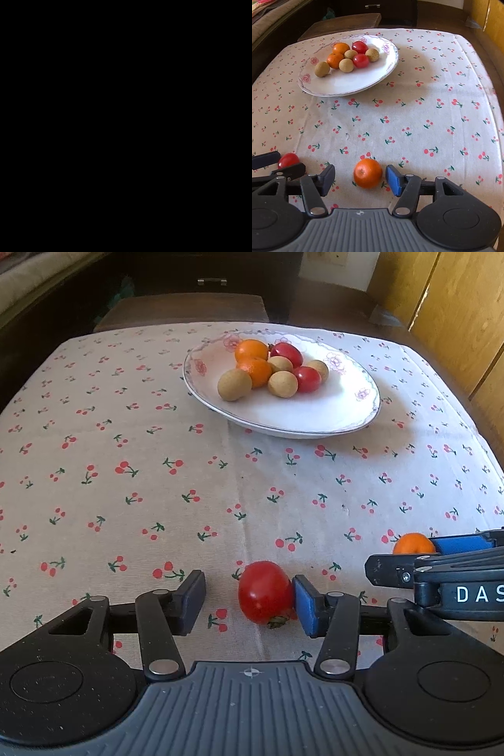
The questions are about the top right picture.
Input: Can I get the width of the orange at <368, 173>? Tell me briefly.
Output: 3.2 cm, roughly.
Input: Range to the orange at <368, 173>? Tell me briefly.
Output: Close to 14.7 cm.
